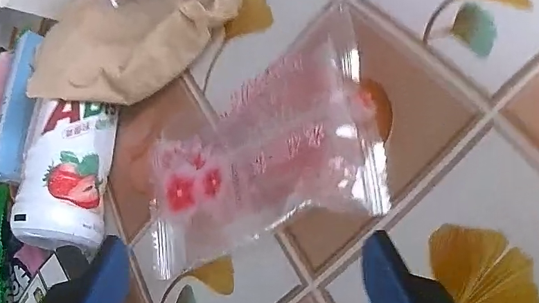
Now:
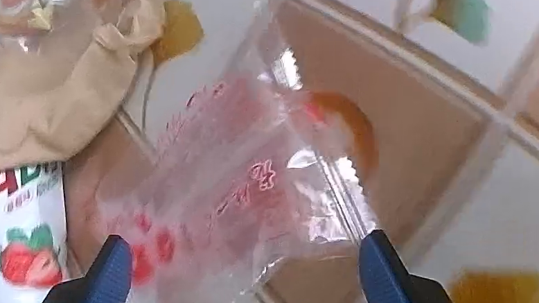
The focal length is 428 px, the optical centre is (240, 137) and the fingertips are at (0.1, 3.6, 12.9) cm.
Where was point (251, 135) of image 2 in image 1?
[306, 105]
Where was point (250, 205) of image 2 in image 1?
[293, 160]
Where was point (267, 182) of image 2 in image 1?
[315, 140]
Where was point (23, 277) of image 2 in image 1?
[66, 193]
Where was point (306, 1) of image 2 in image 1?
[358, 7]
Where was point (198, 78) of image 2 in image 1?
[262, 55]
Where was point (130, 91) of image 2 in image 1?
[198, 57]
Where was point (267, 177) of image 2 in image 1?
[316, 137]
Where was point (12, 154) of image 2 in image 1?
[83, 89]
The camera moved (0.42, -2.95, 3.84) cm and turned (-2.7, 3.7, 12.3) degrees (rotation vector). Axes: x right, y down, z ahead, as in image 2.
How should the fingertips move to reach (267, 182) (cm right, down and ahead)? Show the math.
Same point in image 1: (315, 140)
Lens distortion: small
Corrected for the turn = (315, 140) rotated by (2.7, -3.7, -12.3) degrees = (284, 107)
Disparity in y = 107 − 182 = -75 px
Pixels from centre = 107 − 137 = -30 px
Depth = (focal length × move down − pixels from centre × move ahead) ÷ disparity = (428 × (-2.95) − (-30) × 3.84) ÷ (-75) = (-1262.6 − (-115.2)) ÷ (-75) = -1147.4 ÷ (-75) = 15.3 cm
Right of the camera = (x − centre x) × depth ÷ focal length = (267 − 240) × 15.3 ÷ 428 = 1.0 cm
Down from the camera = (y − centre y) × depth ÷ focal length = (182 − 137) × 15.3 ÷ 428 = 1.6 cm
Offset = (right, down, depth) − fingertips = (1.0, 1.6, 15.3) − (0.1, 3.6, 12.9) = (0.9, -2.0, 2.4) cm
Is that point where the fingertips would close? no
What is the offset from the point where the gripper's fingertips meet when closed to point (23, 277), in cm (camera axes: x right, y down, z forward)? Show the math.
Same point in image 1: (66, 193)
Lens distortion: too large to triangulate
Depth by eye ≈ 20.3 cm
Right of the camera ≈ -11.9 cm
Down from the camera ≈ 7.7 cm
Offset = (right, down, depth) − fingertips = (-11.9, 7.7, 20.3) − (0.1, 3.6, 12.9) = (-12.0, 4.1, 7.4) cm
Is that point where the fingertips would close? no
